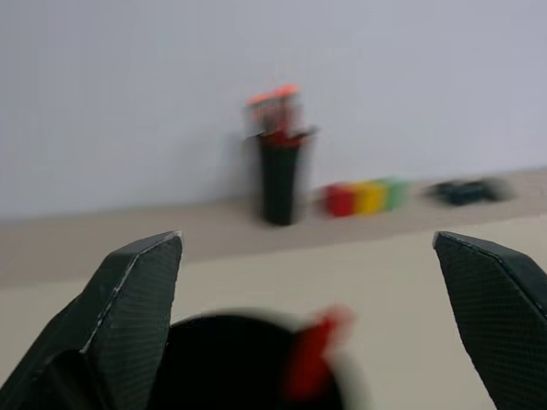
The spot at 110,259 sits 75 mm from the camera.
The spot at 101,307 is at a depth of 62 mm.
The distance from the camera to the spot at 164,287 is 88 mm.
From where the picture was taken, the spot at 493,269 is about 74 mm away.
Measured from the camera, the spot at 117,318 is 64 mm away.
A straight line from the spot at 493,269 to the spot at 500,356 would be 17 mm long.
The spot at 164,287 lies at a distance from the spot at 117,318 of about 24 mm.
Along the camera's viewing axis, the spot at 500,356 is 71 mm out.
